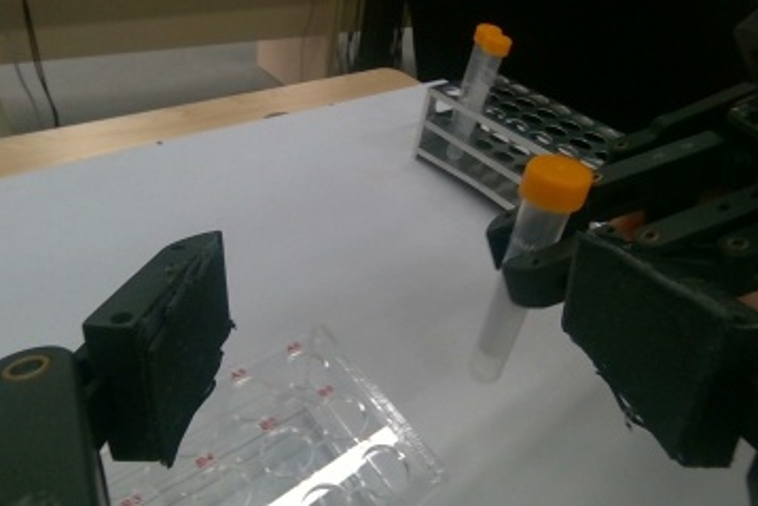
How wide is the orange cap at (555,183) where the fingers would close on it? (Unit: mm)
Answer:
21 millimeters
